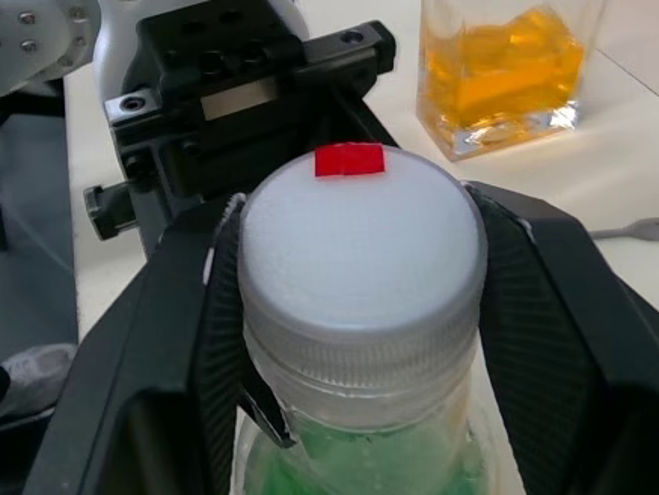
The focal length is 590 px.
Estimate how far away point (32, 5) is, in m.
0.204
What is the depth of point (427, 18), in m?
0.358
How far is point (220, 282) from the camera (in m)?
0.076
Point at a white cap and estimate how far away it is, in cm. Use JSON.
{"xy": [362, 270], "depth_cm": 8.1}
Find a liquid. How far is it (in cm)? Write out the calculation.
Position in the image: (499, 82)
Edges: (422, 89), (579, 71)
Size in the image = sqrt((579 - 422)^2 + (89 - 71)^2) = 158 px
True size: about 9.5 cm
Depth = focal length * true size / size in the image = 590 * 9.5 / 158 = 35.5 cm
